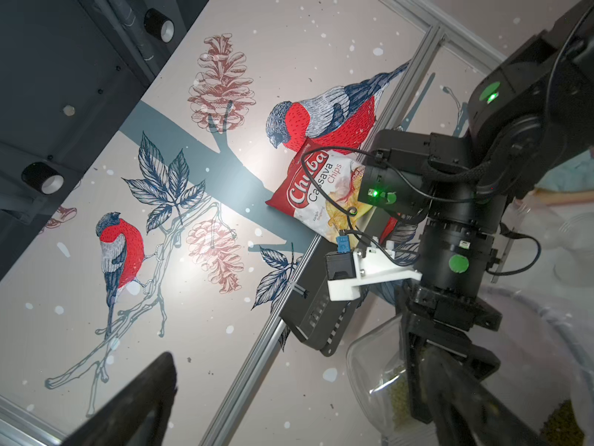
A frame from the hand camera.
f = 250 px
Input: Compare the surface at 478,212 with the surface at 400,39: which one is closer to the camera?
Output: The surface at 478,212.
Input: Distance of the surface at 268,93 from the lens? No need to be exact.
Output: About 25 inches.
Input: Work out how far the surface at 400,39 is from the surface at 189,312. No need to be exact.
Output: About 33 inches.
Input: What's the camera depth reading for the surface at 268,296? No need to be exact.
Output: About 23 inches.
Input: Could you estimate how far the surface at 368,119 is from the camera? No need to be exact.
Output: About 26 inches.
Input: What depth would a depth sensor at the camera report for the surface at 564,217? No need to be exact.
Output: About 21 inches.
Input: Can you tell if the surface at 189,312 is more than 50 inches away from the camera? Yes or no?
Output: No.
